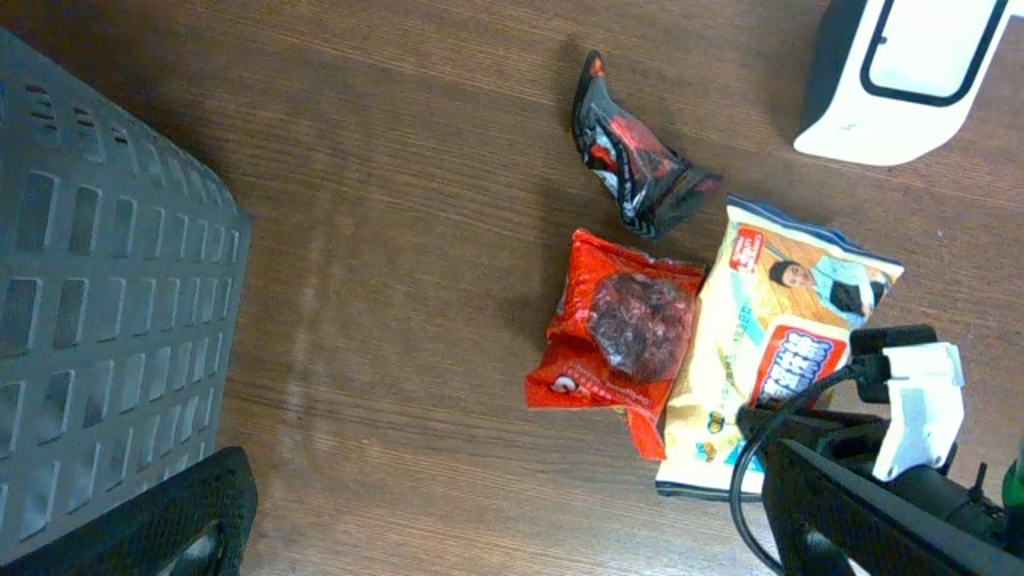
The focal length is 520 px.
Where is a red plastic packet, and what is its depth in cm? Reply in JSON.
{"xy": [620, 327], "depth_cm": 35.5}
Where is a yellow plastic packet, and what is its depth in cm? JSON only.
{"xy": [797, 287], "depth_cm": 33.4}
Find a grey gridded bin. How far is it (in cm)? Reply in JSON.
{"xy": [125, 223], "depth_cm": 22.3}
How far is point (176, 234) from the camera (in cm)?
26.6
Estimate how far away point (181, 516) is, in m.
0.07
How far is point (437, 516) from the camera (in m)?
0.39
